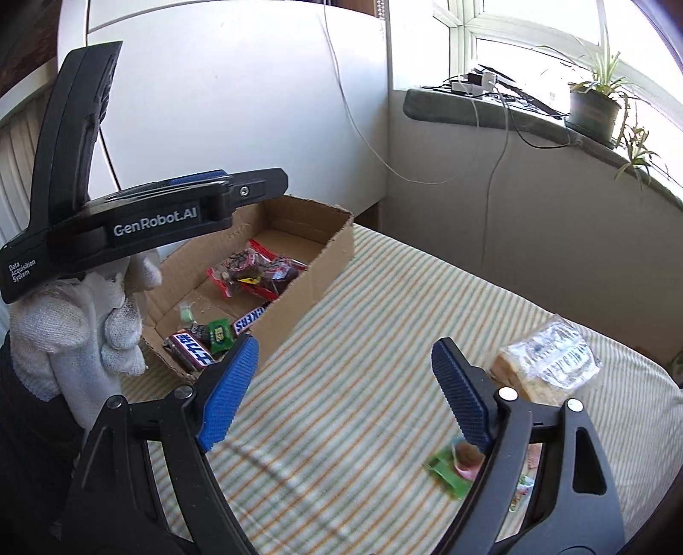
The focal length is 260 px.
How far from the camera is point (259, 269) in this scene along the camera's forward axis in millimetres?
316

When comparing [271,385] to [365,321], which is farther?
[365,321]

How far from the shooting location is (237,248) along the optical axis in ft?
1.195

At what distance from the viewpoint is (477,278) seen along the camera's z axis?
1.008 ft

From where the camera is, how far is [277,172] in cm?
14.6

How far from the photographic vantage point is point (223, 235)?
0.341 m

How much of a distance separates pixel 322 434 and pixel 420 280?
20.4 centimetres

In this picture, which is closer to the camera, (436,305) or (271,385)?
(271,385)

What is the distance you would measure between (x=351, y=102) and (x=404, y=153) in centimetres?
21.4

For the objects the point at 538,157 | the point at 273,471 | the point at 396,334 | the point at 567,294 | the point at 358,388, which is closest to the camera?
the point at 273,471

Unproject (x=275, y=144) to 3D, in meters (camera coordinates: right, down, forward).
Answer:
(-0.112, -0.206, 0.391)

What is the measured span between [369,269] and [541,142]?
0.463 m

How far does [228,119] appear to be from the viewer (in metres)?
0.304

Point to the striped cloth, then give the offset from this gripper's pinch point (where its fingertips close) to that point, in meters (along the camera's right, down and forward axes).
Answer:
(363,342), offset (0.019, 0.035, 0.124)

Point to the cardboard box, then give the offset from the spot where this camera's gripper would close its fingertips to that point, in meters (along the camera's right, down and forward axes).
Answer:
(329, 265), offset (-0.016, -0.041, 0.156)

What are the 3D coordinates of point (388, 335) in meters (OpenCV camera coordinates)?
(0.046, 0.066, 0.257)

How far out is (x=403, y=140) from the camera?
611 millimetres

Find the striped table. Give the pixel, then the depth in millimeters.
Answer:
[363,320], 272 millimeters

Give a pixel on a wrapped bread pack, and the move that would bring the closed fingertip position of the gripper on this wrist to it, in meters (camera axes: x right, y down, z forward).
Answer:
[551,363], offset (0.186, 0.048, 0.041)

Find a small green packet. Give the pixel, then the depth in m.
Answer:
(448, 470), 0.149 m

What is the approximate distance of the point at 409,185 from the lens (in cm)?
67.7

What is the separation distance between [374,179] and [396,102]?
0.721 feet
